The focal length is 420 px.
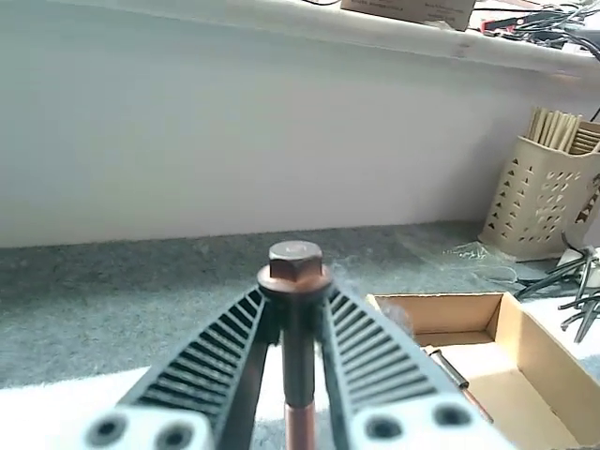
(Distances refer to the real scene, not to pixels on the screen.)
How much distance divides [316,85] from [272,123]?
0.07m

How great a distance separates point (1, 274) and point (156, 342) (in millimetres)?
173

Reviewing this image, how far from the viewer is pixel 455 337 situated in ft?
1.36

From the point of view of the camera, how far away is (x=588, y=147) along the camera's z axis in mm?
553

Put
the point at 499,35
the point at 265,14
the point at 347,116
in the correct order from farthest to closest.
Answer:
the point at 499,35 > the point at 347,116 > the point at 265,14

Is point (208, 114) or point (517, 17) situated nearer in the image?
point (208, 114)

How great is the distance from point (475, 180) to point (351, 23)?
330mm

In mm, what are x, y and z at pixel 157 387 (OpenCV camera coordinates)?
(-29, 34, 88)

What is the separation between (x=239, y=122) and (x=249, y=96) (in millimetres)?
30

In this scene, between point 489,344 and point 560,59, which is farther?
point 560,59

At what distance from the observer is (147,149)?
0.44 m

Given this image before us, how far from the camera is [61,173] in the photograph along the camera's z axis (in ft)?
1.38

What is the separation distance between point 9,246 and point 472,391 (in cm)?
46.4

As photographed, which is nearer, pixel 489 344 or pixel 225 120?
pixel 489 344

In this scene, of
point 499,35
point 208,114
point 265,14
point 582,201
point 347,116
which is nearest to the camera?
point 265,14

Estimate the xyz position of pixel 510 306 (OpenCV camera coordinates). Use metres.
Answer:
(0.201, 0.077, 0.405)

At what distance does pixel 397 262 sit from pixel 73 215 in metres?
0.37

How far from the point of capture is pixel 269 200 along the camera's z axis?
1.725 ft

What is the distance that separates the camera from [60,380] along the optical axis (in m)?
0.30

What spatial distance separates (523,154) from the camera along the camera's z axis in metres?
0.55

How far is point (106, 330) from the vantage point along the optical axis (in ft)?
1.16

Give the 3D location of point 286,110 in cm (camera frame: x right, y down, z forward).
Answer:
(-1.5, -13.0, 47.9)

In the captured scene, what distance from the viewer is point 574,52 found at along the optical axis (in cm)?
60.1
